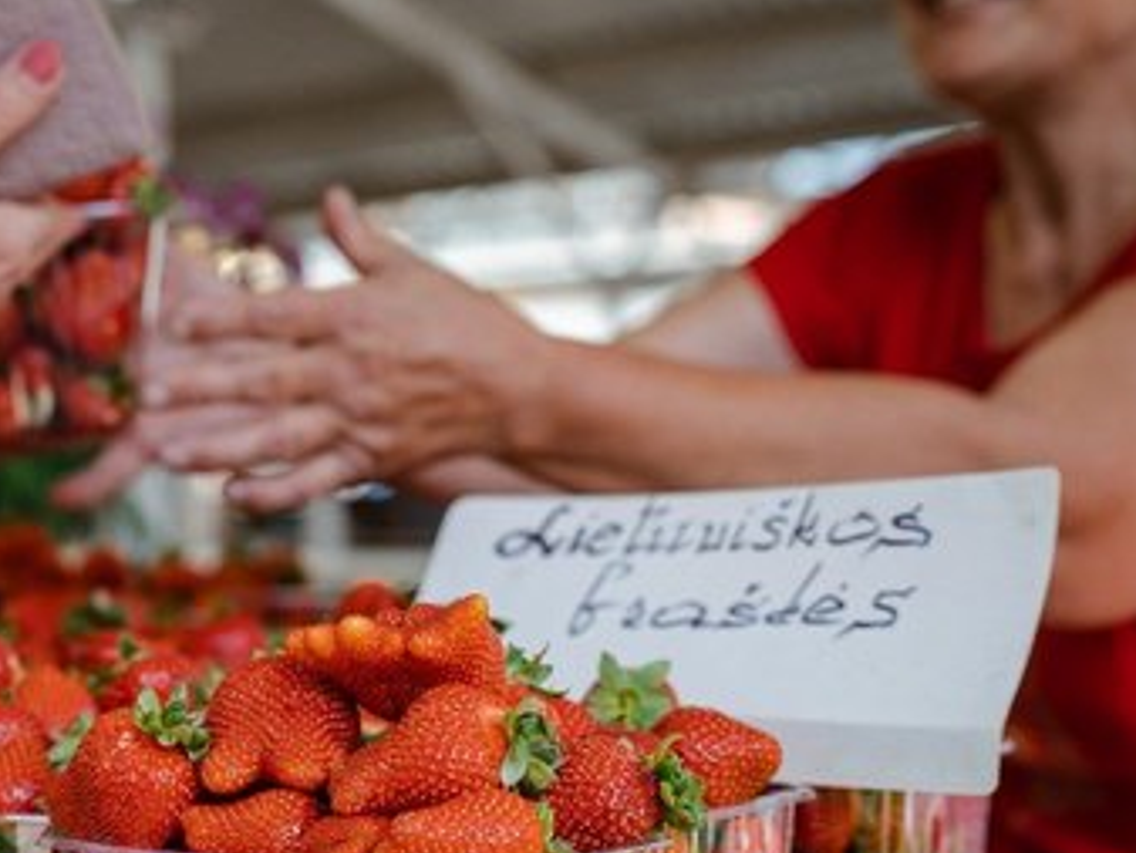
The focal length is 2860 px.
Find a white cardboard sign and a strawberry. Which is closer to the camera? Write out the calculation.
White cardboard sign: pixel (790, 605), depth ≈ 95.3 cm
Strawberry: pixel (450, 753), depth ≈ 75.1 cm
Depths: 75.1 < 95.3
Answer: strawberry
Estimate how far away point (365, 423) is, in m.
1.17
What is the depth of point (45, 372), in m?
1.17
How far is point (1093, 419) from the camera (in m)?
1.06
